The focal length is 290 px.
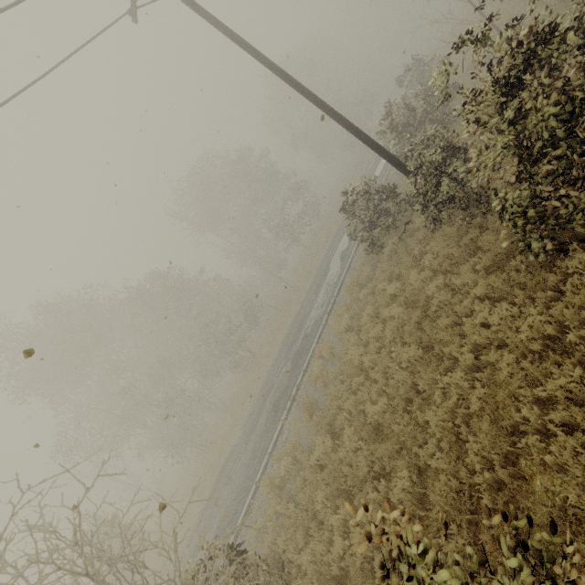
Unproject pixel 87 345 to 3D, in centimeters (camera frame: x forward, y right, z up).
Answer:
(2214, -1553, -405)

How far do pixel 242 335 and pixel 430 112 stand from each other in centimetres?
2197

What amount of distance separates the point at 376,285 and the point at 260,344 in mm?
17766

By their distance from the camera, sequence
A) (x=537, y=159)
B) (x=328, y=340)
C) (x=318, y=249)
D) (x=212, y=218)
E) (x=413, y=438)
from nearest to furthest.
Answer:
(x=537, y=159)
(x=413, y=438)
(x=328, y=340)
(x=318, y=249)
(x=212, y=218)

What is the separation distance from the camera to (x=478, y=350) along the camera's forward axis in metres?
6.18

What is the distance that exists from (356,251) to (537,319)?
1308cm

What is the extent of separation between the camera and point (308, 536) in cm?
760

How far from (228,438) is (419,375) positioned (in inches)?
714

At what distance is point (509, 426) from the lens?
4695 millimetres

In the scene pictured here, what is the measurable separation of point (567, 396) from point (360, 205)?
1003 centimetres

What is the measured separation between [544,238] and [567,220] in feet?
2.98

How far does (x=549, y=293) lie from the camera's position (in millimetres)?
5152

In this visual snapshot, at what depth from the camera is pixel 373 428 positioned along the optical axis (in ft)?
25.5

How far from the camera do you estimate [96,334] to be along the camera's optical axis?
2292cm

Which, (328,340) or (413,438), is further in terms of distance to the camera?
(328,340)

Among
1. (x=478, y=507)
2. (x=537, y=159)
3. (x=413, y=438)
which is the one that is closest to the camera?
(x=478, y=507)

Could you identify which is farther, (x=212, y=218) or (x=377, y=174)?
(x=212, y=218)

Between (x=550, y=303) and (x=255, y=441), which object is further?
(x=255, y=441)

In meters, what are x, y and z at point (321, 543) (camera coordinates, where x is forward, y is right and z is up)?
(6.68, 0.66, -5.73)

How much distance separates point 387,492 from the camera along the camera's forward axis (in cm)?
601

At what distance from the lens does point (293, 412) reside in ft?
41.7

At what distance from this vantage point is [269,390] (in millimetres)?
17000

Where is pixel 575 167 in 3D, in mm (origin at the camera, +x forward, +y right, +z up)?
(4223, 4084, 1801)
